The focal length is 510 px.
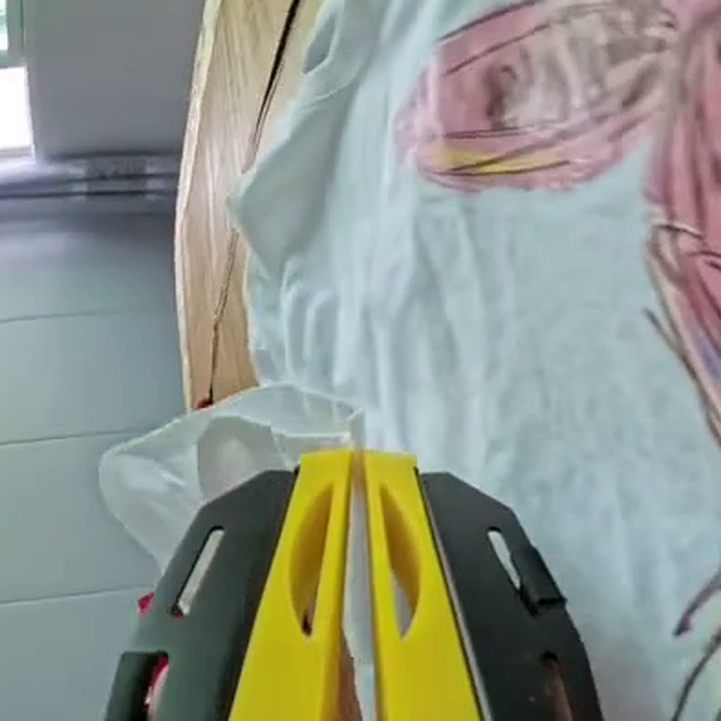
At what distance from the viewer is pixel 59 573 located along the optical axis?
1.364 m

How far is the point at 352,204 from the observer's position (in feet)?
0.873

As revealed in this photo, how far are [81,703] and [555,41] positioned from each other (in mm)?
1758

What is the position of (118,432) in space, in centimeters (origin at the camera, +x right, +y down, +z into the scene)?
(-87.6, 22.9, 170.4)

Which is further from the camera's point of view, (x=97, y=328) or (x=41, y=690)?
(x=97, y=328)

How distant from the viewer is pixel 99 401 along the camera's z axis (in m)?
1.745

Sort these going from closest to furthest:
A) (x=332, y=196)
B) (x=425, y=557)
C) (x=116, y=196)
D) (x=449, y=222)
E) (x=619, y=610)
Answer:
1. (x=425, y=557)
2. (x=619, y=610)
3. (x=449, y=222)
4. (x=332, y=196)
5. (x=116, y=196)

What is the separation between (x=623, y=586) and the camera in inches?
4.19

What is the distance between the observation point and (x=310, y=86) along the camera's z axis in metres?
0.287

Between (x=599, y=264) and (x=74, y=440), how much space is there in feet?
6.160

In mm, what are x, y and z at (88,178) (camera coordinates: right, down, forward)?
(-1149, -833, 1994)

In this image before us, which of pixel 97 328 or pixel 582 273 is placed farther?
pixel 97 328

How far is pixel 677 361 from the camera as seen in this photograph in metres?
0.099

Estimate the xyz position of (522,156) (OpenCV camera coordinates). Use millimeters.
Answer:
(46, -61, 142)

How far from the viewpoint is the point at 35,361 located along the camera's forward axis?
5.712ft

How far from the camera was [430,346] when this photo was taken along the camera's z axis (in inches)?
7.54

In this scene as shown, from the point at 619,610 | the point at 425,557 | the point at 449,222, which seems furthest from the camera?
the point at 449,222

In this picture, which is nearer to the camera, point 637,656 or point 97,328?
point 637,656

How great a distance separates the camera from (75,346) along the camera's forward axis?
1832mm

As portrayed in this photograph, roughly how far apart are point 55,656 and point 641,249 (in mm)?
1749

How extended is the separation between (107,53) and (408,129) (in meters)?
2.035

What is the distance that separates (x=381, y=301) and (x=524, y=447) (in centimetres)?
10.4

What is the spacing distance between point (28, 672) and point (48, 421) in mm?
870
